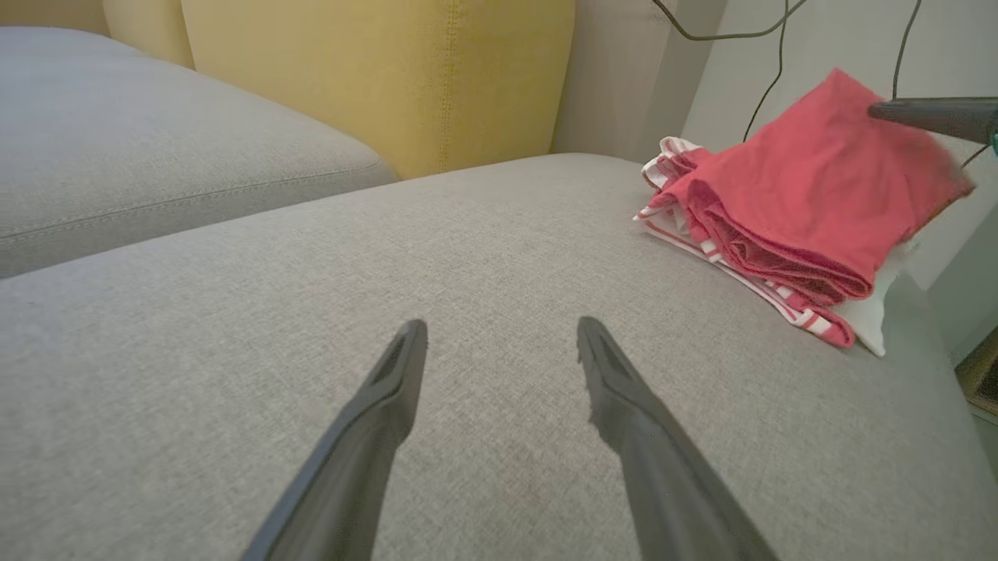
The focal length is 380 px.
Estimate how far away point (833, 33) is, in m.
0.594
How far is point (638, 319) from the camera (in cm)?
22.4
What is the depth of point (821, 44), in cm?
60.9
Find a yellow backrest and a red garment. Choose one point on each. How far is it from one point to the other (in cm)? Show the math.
Yellow backrest: pixel (431, 75), depth ≈ 52.6 cm
Red garment: pixel (805, 201), depth ≈ 25.5 cm
Difference across the image ≈ 39.2 cm
Depth difference = 52.6 − 25.5 = 27.1 cm
Straight-line distance = √(difference across the image² + depth difference²) = √(39.2² + 27.1²) = 47.7 cm
